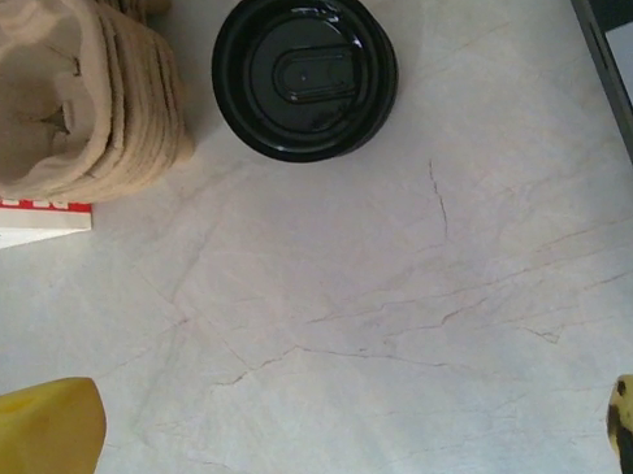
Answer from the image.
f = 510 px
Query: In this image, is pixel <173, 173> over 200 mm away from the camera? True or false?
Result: true
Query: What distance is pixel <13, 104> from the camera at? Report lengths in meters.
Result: It's 0.303 m away.
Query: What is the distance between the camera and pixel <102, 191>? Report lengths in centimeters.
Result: Estimated at 29.6 cm.
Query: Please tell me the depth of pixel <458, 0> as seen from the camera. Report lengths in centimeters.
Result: 27.5 cm from the camera.
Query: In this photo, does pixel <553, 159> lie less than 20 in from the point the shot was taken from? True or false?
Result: true
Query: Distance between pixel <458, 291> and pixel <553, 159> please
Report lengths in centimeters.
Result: That's roughly 8.5 cm.
